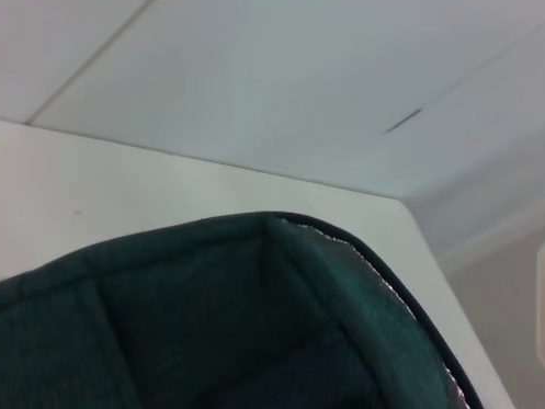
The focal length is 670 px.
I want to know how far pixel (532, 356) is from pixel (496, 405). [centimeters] I'd say 71 centimeters.
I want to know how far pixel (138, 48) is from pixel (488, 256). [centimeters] I'd say 126 centimeters.
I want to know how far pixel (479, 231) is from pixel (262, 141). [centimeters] I'd say 80 centimeters.
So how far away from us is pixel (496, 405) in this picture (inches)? That's 33 inches.
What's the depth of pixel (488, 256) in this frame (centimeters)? Somewhere near 153 centimeters.
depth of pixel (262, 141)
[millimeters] 617 millimeters from the camera.
